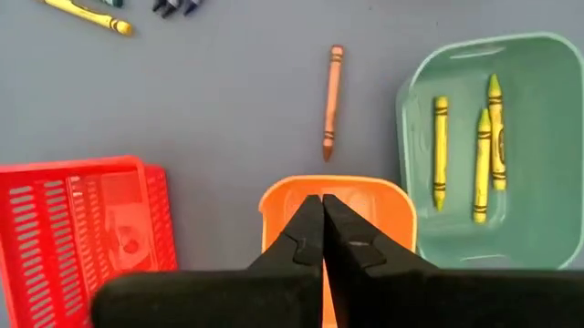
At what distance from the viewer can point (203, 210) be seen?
0.835ft

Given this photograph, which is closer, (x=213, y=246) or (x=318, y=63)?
(x=318, y=63)

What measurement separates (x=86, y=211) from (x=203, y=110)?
13.8 centimetres

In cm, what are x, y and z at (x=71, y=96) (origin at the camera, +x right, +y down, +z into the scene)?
(-18.4, -5.8, 24.7)

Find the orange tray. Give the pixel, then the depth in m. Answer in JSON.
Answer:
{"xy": [274, 205], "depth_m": 0.226}

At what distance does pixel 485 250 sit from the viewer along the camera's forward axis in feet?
0.73

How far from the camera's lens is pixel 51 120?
25.0 cm

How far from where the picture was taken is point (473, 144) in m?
0.24

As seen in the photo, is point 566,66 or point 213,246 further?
point 213,246

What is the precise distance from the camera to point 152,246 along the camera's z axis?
208 millimetres

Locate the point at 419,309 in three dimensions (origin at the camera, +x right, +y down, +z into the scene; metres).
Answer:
(0.018, 0.020, 0.041)

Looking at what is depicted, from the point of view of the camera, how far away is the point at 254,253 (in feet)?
0.84

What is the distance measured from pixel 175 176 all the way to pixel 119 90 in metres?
0.09

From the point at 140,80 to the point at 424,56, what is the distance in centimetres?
23.1

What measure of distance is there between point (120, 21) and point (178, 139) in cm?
10.2

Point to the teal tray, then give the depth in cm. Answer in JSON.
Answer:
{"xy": [538, 73], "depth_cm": 19.7}

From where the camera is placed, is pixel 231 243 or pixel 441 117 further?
pixel 231 243

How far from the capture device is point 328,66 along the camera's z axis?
23.7cm

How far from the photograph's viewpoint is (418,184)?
0.24 m
